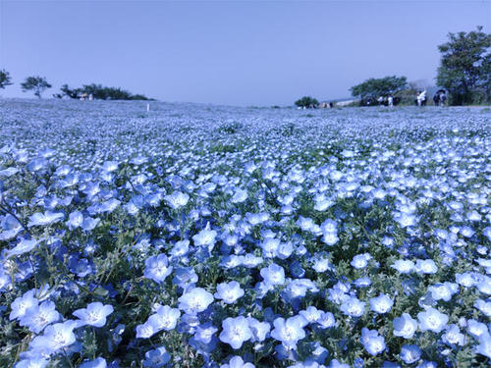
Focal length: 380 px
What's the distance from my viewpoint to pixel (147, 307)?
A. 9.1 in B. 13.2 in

A

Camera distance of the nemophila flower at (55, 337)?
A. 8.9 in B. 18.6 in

A

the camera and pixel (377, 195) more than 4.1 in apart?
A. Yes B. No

A

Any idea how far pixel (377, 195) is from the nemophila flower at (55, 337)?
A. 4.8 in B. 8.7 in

B

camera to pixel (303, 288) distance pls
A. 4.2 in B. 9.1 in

B

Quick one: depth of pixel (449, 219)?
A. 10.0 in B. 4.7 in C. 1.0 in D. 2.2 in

A

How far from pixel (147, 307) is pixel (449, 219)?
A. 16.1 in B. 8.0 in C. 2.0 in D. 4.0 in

B

